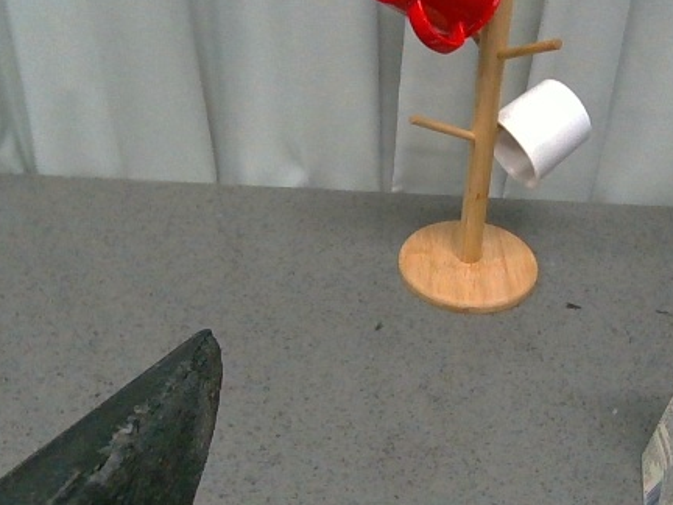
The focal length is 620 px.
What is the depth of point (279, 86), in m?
0.64
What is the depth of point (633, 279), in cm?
59.4
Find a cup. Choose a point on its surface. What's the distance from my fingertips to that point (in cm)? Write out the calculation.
Where the fingertips would meet: at (481, 353), depth ≈ 10.2 cm
Cup: at (546, 122), depth ≈ 50.4 cm
Forward = object depth - fingertip depth = 50.4 - 10.2 = 40.2 cm
Right of the fingertips ≈ 9.3 cm
Down from the fingertips ≈ -11.4 cm
Total distance = √(forward² + right² + down²) = √(40.2² + 9.3² + (-11.4)²) = 42.8 cm
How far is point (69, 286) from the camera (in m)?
0.54
